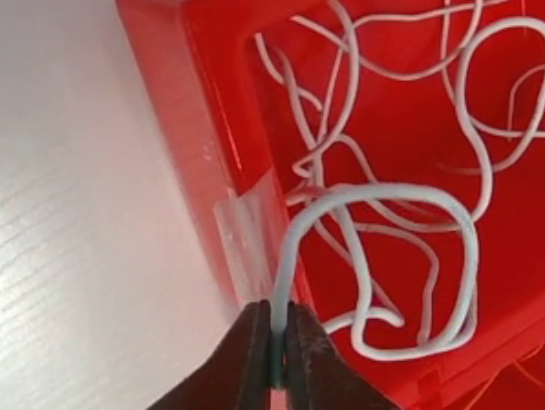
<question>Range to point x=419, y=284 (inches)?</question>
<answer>Approx. 8.3 inches</answer>
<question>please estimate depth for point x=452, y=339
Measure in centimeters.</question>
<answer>Approx. 19.0 centimeters</answer>
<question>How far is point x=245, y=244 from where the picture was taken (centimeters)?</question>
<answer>Approx. 14.8 centimeters</answer>
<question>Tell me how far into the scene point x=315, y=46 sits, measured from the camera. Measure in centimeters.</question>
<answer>Approx. 22.3 centimeters</answer>
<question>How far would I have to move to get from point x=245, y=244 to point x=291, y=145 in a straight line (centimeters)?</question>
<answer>Approx. 8.6 centimeters</answer>
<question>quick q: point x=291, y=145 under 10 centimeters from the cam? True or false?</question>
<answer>False</answer>
